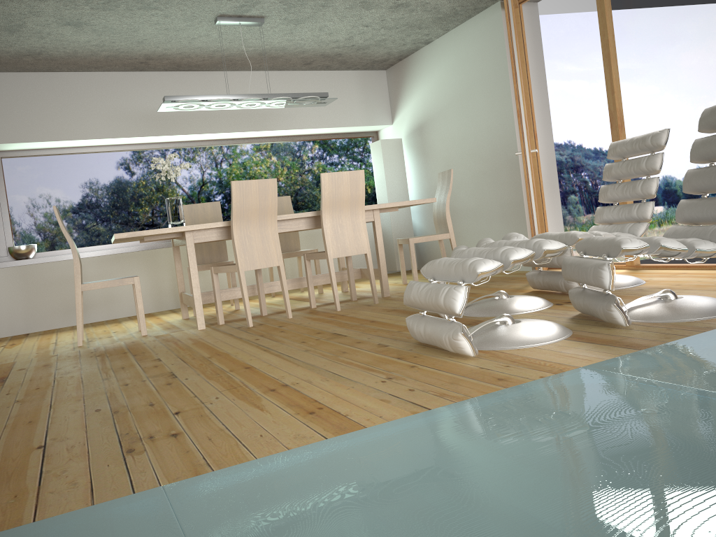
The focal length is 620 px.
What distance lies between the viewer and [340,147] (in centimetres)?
772

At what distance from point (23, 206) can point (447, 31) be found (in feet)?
15.1

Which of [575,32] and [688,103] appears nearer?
[688,103]

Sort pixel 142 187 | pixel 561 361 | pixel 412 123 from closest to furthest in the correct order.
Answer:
pixel 561 361 → pixel 142 187 → pixel 412 123

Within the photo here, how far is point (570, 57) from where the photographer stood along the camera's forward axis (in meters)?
19.4

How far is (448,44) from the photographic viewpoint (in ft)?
20.8

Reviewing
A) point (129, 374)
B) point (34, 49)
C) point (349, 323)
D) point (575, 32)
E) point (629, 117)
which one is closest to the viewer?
point (129, 374)

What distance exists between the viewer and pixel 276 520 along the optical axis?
4.23ft

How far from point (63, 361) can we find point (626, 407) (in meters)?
3.35

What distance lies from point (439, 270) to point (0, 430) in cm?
188

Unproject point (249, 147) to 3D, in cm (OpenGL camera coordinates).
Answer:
(-127, 119, -722)

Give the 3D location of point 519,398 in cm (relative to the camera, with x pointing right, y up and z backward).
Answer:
(50, -46, -190)

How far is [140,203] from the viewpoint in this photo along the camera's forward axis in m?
6.69

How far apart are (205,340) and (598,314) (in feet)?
7.80

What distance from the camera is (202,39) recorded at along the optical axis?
5.58 metres

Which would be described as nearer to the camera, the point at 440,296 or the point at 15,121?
the point at 440,296

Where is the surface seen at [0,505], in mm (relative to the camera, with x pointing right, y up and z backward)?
(-906, -649, -1571)

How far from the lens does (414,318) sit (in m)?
2.91

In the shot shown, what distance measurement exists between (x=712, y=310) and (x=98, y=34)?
16.0ft

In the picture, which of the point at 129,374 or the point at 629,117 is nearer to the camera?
the point at 129,374

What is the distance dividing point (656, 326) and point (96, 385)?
2.57m

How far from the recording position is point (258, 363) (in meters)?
2.97

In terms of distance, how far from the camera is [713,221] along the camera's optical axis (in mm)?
2891
